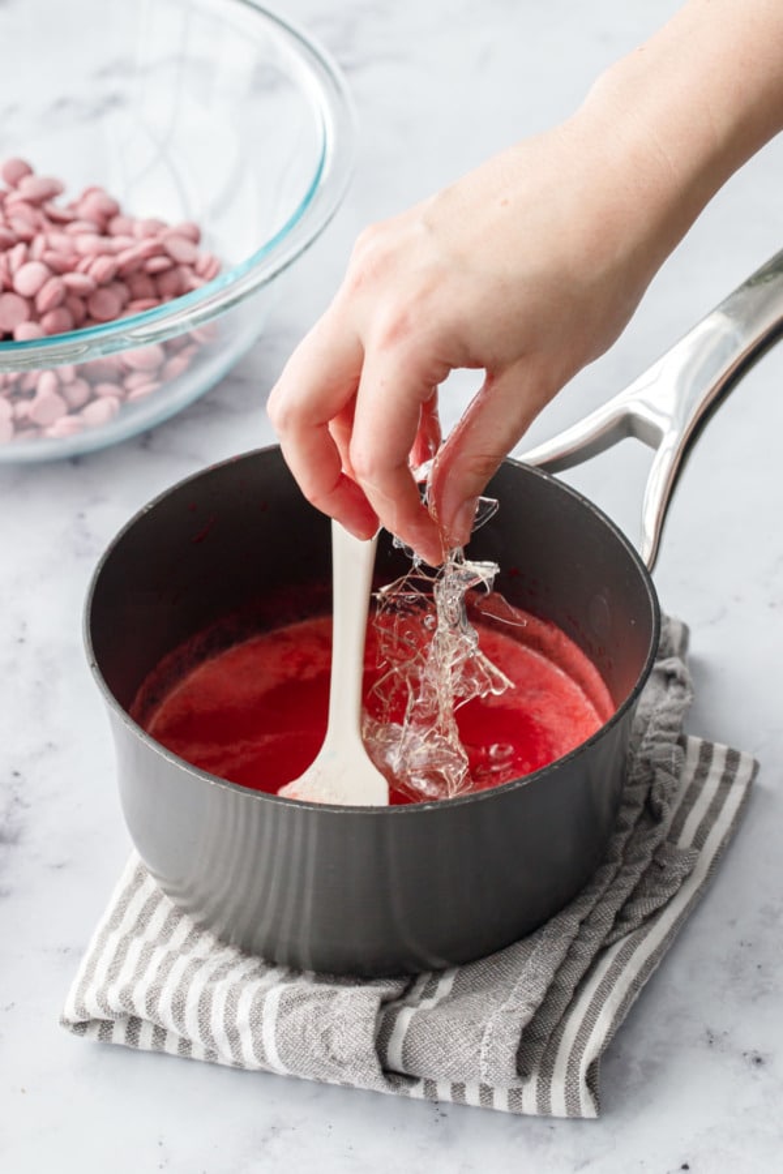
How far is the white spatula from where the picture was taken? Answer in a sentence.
From the viewpoint of this photo, the white spatula is 812 mm away.

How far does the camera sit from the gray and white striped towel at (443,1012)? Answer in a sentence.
The camera's distance to the gray and white striped towel at (443,1012) comes out to 761 mm.

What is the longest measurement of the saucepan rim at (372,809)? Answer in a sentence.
From one end to the other, the saucepan rim at (372,809) is roughly 162 mm.

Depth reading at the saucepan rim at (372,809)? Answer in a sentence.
Seen from the camera, the saucepan rim at (372,809) lies at a depth of 703 mm.

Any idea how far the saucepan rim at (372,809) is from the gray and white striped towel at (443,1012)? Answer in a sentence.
The distance of the saucepan rim at (372,809) from the gray and white striped towel at (443,1012) is about 92 mm.

